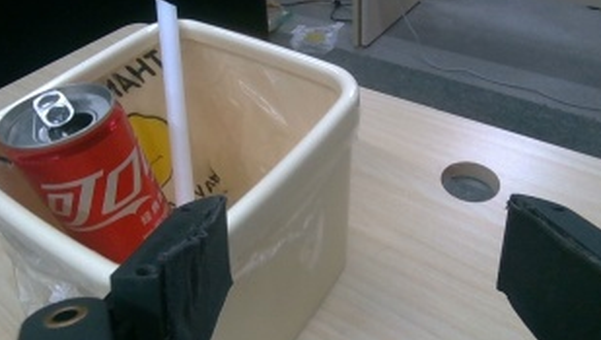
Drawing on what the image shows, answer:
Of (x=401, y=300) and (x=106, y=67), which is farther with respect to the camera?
(x=401, y=300)

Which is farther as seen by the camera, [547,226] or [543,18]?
[543,18]

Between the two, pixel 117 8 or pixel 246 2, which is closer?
pixel 117 8

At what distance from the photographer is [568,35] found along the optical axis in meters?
1.73

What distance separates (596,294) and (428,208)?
0.930 ft

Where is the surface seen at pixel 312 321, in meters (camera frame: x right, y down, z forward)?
(0.008, 0.103, 0.282)

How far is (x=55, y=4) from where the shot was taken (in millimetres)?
1028

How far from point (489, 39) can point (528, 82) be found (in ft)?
1.07

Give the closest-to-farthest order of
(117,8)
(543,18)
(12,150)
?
(12,150) → (117,8) → (543,18)

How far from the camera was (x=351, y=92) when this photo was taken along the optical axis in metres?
0.21

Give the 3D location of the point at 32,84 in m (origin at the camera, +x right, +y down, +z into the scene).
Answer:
(-0.328, -0.104, 0.541)

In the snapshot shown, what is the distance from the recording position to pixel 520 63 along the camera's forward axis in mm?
1613

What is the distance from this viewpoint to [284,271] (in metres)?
0.21

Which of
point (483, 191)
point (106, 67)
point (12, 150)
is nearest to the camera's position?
point (12, 150)

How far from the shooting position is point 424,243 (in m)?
0.32

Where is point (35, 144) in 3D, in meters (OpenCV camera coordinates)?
(-0.119, -0.011, 0.198)

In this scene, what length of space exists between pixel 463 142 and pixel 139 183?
0.29 meters

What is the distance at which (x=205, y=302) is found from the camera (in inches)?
3.20

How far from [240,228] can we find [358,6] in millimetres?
1674

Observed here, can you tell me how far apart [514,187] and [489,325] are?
0.438 ft

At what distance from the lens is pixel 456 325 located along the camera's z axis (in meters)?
0.27

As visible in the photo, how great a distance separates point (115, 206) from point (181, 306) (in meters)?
0.17

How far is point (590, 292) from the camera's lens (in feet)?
0.21
